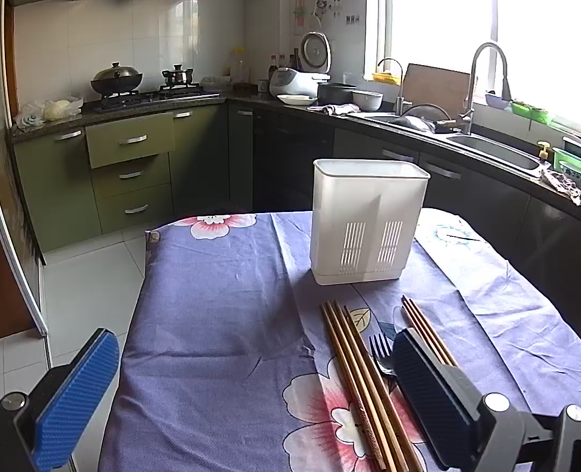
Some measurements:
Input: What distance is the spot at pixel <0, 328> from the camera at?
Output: 1.020 metres.
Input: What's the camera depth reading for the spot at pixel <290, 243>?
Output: 0.546 metres.
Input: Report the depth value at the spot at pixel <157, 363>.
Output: 0.312 metres.
